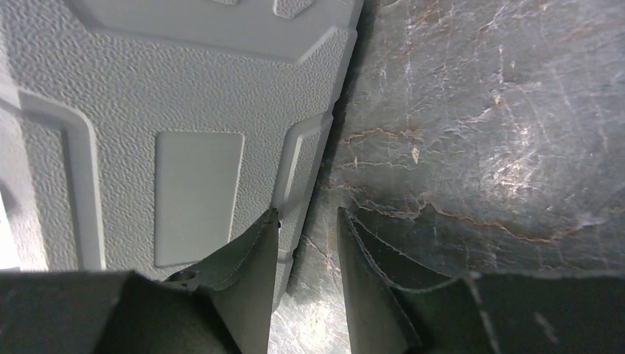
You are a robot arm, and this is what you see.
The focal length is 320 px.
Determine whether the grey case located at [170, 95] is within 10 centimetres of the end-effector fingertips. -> Yes.
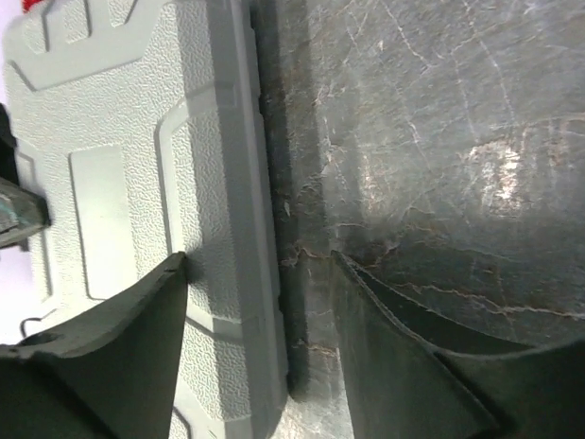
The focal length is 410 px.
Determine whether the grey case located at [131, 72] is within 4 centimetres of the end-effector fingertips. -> No.
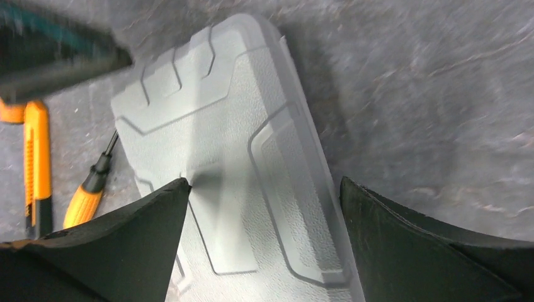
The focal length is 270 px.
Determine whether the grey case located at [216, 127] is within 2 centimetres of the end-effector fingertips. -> No.
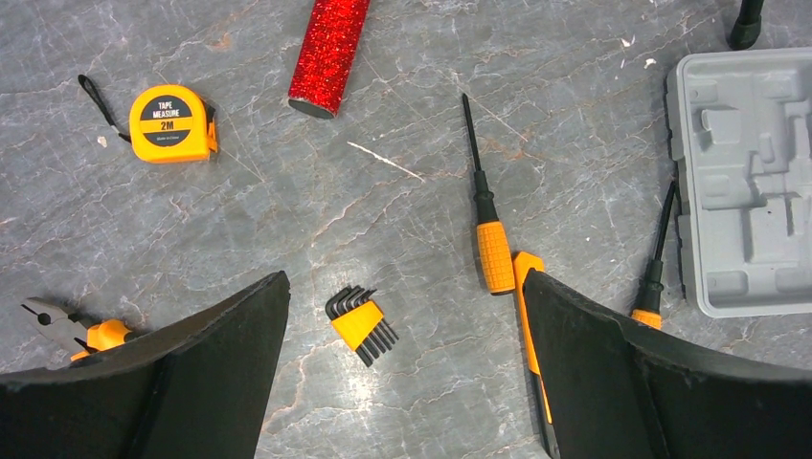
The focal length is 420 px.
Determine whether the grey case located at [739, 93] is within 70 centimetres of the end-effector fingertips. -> Yes.
